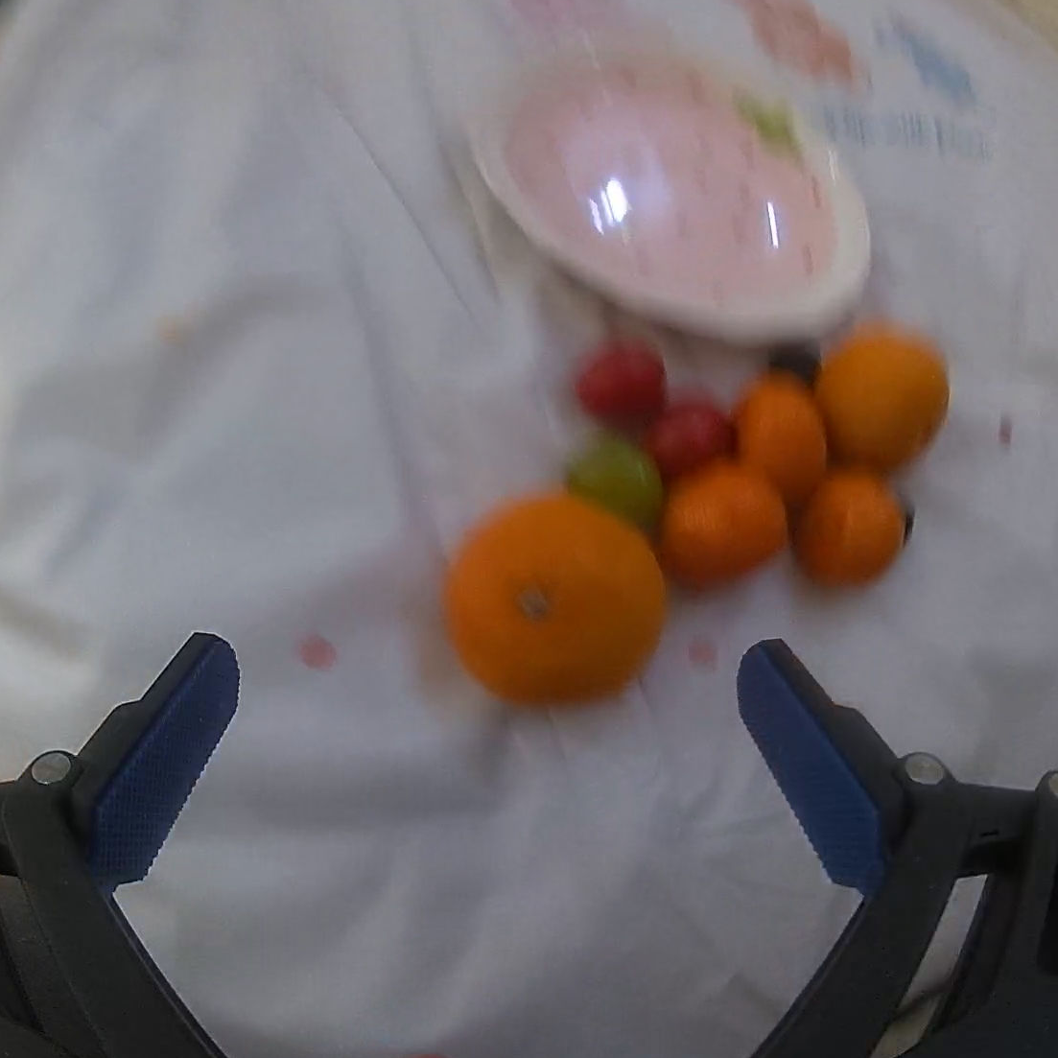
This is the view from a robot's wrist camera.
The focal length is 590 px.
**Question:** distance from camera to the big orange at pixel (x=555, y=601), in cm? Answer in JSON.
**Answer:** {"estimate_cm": 14.6}

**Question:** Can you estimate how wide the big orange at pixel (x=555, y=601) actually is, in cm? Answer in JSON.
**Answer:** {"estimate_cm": 6.2}

